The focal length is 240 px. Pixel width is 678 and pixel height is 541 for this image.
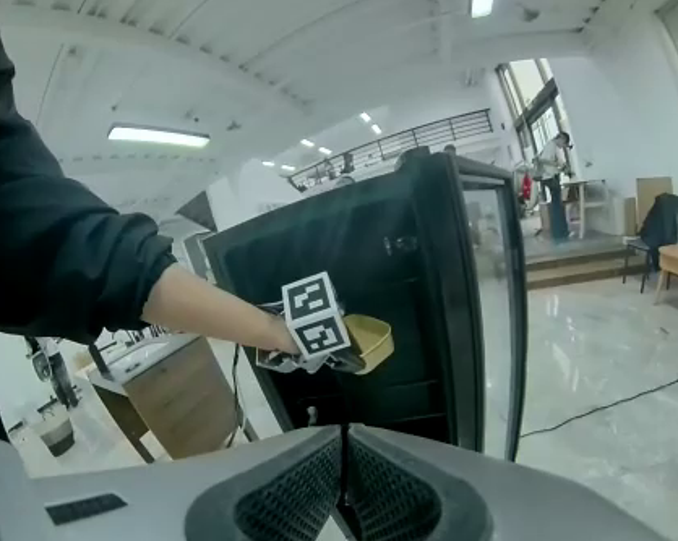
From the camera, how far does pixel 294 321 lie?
27.8 cm

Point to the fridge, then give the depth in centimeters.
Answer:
(383, 300), 49.3 centimeters

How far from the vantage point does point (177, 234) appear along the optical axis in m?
5.403

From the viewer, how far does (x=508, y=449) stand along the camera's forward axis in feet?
1.962

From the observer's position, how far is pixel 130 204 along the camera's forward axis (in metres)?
3.848

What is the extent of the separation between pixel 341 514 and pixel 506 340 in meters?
0.690

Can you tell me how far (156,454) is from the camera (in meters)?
1.247

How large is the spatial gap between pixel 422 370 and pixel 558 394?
1.148 meters

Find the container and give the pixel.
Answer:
(370,340)

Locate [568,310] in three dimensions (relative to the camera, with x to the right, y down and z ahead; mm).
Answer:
(1989, 277, 1633)

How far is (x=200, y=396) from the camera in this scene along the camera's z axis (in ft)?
3.315

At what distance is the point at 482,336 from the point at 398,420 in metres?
0.332

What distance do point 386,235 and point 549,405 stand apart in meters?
1.305

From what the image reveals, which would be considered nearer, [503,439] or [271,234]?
[271,234]

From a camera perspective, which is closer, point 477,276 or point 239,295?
point 477,276

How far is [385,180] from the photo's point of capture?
0.336m

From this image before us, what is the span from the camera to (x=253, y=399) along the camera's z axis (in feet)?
5.758

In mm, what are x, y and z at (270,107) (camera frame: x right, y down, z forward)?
(-902, -2178, 2965)

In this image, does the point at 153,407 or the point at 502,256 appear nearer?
the point at 502,256
